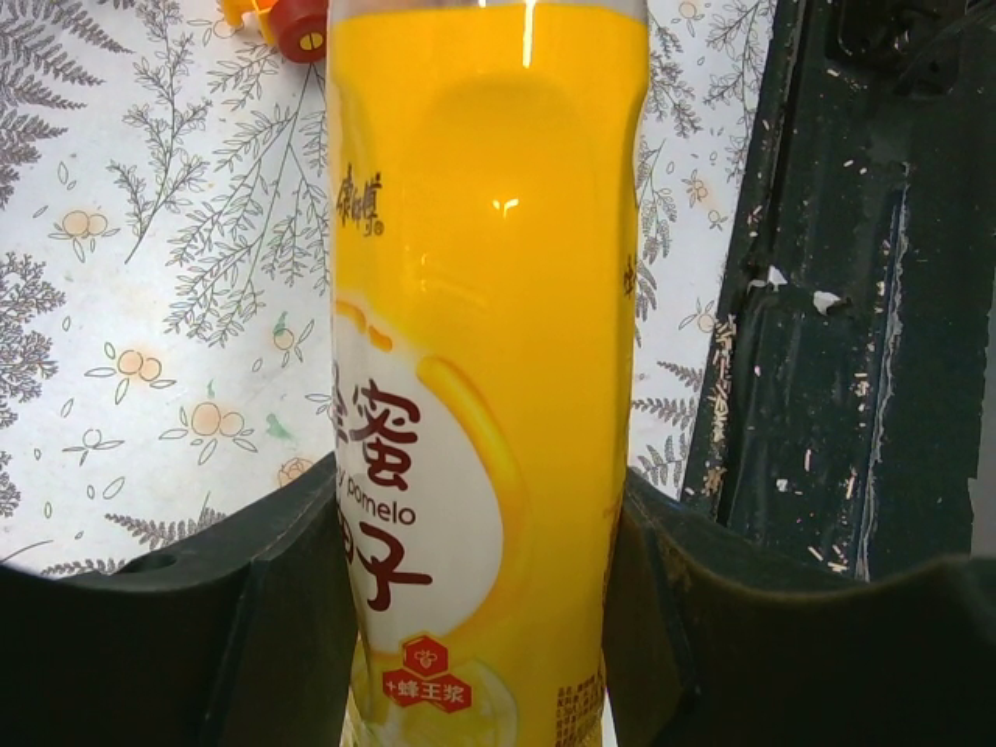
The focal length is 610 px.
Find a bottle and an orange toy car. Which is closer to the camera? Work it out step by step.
Bottle: at (486, 115), depth ≈ 7.1 cm
Orange toy car: at (291, 24), depth ≈ 23.8 cm
Depths: 7.1 < 23.8
Answer: bottle
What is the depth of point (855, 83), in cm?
31.3
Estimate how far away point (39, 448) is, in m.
0.226
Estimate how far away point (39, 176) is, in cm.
24.1
